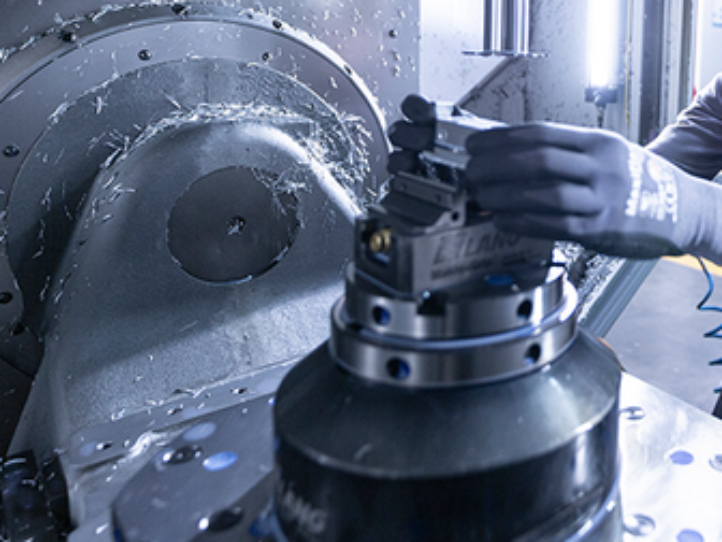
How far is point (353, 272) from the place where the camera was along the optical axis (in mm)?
551

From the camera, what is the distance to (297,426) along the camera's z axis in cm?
51

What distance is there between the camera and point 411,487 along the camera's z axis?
455 mm

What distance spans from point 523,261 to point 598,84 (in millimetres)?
1373

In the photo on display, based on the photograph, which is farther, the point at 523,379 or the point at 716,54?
the point at 716,54

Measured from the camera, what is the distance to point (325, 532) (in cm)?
49

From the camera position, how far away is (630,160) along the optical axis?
1.91 feet

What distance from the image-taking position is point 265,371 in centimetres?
82

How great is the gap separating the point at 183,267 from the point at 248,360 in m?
0.12

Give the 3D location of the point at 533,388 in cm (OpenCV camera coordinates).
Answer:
(12, 8, 51)

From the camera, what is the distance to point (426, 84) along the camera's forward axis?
1335 mm

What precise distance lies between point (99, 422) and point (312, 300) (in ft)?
0.85

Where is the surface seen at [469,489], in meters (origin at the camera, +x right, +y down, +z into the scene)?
(0.07, 0.13, 0.46)

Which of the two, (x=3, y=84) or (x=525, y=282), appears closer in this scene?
(x=525, y=282)

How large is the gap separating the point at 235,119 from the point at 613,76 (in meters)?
1.26

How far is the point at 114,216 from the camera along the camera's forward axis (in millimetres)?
792

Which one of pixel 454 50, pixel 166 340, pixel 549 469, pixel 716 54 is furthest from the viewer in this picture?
pixel 716 54

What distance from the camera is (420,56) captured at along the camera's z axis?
1.21 meters

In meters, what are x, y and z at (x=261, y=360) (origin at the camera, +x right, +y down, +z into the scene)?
(-0.10, 0.09, 0.84)

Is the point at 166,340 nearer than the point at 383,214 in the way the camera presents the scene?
No

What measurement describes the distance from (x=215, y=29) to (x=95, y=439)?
0.48 metres

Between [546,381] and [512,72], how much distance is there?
1151 millimetres

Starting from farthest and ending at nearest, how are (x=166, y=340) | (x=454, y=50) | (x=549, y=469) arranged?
(x=454, y=50)
(x=166, y=340)
(x=549, y=469)
